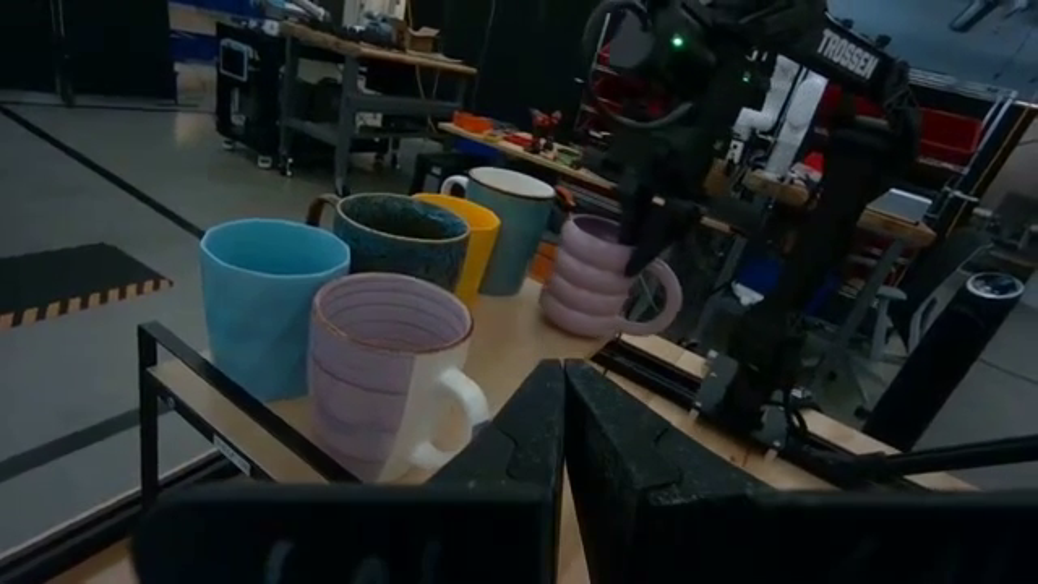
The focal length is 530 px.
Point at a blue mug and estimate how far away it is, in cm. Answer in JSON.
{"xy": [271, 258], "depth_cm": 35.8}
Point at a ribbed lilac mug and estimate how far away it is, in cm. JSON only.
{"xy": [391, 325], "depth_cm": 32.3}
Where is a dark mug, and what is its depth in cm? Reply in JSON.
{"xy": [409, 250], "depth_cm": 35.8}
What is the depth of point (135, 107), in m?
4.40
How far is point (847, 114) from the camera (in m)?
0.59
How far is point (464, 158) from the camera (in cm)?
332.3
